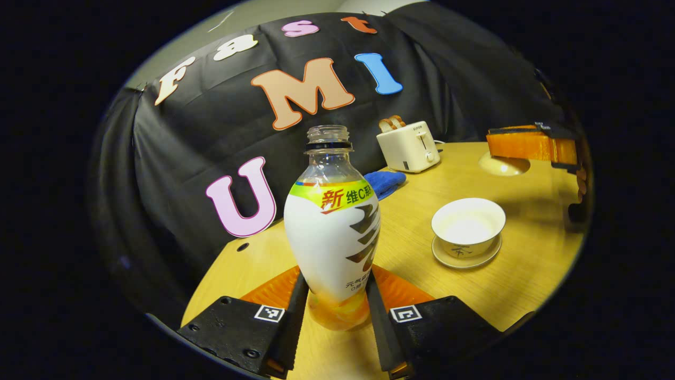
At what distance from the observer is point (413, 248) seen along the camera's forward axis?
218 mm

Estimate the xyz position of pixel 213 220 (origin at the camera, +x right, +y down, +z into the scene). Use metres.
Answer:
(-0.516, 0.138, 0.563)

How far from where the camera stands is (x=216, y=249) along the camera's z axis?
0.581 metres

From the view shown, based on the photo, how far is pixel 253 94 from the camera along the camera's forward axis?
499 millimetres

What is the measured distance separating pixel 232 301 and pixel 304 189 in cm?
8.4

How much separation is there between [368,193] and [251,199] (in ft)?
2.020

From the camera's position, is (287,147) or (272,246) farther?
(287,147)

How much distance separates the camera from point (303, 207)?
3.14 inches

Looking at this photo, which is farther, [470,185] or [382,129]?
[382,129]

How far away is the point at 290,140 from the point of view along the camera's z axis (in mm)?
581

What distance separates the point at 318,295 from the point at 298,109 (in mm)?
641

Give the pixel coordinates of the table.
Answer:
[524,286]

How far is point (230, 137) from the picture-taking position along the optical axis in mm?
521

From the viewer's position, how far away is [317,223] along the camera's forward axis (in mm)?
77

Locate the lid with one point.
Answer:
(504,164)

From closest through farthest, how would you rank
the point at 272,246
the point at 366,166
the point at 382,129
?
the point at 272,246, the point at 382,129, the point at 366,166

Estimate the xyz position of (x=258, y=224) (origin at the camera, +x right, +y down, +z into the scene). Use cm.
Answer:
(-30.4, 14.8, 59.2)

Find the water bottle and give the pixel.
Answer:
[332,233]

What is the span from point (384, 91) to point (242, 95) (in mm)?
592

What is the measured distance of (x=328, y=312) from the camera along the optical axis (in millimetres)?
96
